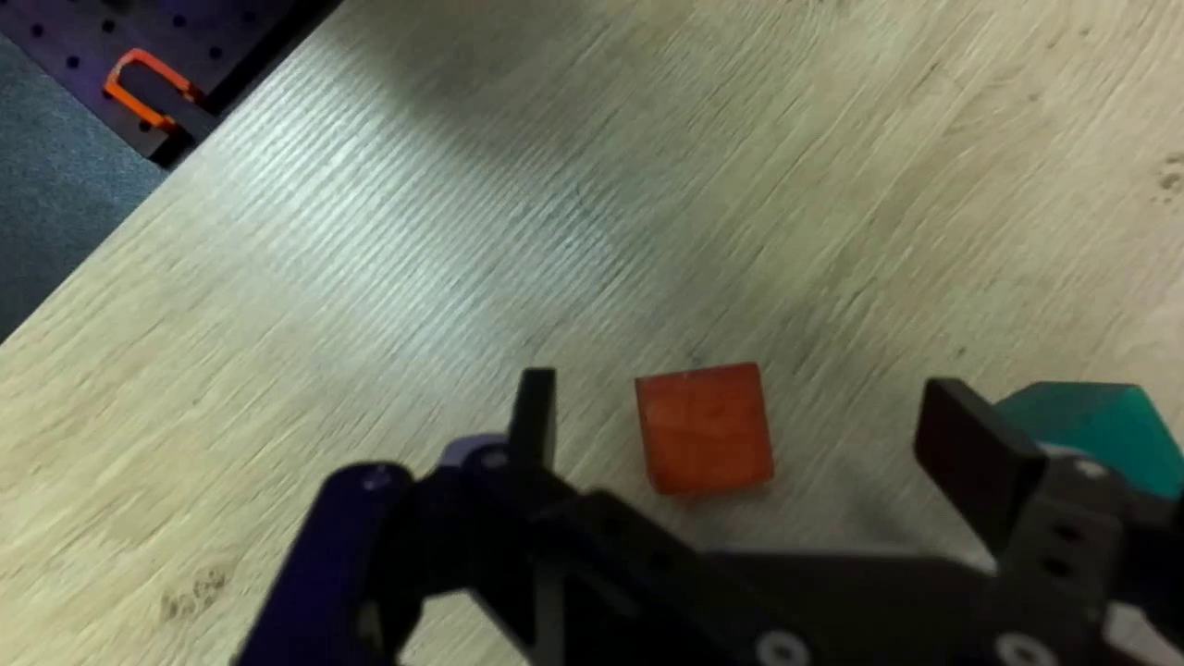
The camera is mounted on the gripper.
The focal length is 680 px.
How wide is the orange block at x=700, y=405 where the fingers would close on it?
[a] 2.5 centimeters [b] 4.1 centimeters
b
